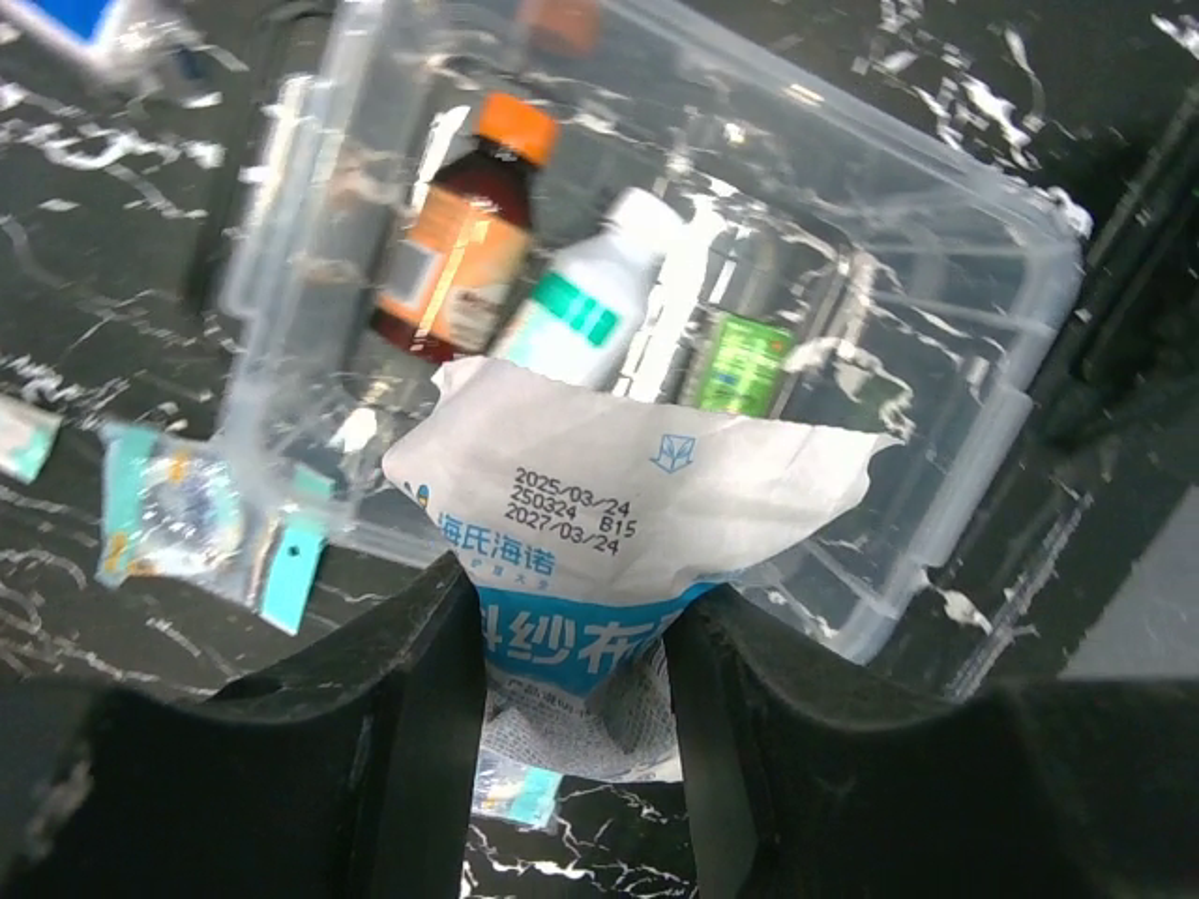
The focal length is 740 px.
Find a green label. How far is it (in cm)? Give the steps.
Pixel: (746, 354)
Endpoints: (707, 359), (778, 378)
Size in pixels = √((778 − 707)² + (378 − 359)²) = 73 px
Physical size ≈ 3.2 cm
Distance = focal length × physical size ÷ size in pixels = 740 × 3.2 ÷ 73 = 32.4 cm
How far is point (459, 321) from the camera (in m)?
0.271
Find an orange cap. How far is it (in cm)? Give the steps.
Pixel: (510, 122)
Endpoints: (482, 108), (553, 145)
Size in pixels = √((553 − 482)² + (145 − 108)²) = 80 px
Physical size ≈ 2.8 cm
Distance = focal length × physical size ÷ size in pixels = 740 × 2.8 ÷ 80 = 25.9 cm
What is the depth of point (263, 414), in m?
0.199
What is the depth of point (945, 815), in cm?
3.9
